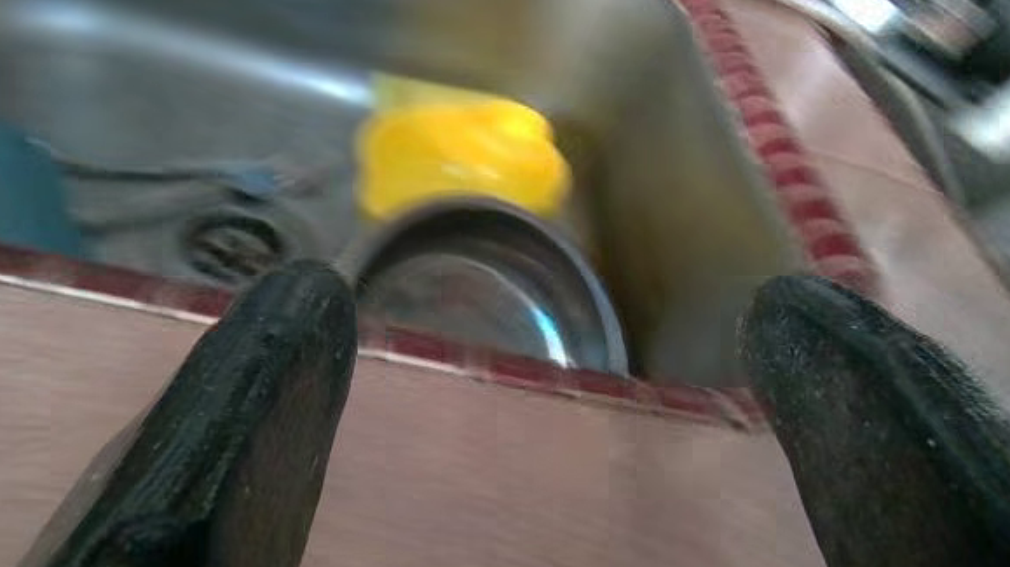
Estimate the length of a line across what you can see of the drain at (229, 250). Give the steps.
Physical size ≈ 4.9 cm
Edges: (184, 250), (286, 250)
Size in the image = 286 - 184 = 102 px
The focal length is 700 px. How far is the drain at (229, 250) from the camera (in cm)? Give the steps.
Distance from the camera = focal length · physical size / size in the image = 700 · 4.9 / 102 = 33.6 cm
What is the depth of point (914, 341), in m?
0.076
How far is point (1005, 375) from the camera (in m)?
0.204
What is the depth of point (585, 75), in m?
0.436
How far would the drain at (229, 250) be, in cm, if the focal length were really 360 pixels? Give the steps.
Distance from the camera = focal length · physical size / size in the image = 360 · 4.9 / 102 = 17.3 cm
